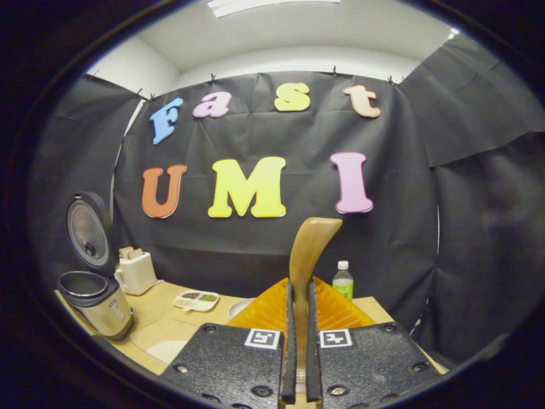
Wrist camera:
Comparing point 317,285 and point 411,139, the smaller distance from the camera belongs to point 317,285.
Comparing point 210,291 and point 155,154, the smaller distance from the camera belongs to point 210,291.
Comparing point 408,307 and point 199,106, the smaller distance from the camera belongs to point 408,307.
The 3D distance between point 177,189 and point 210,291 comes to 24 inches.
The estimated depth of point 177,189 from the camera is 34 inches.
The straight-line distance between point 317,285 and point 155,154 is 46 inches.
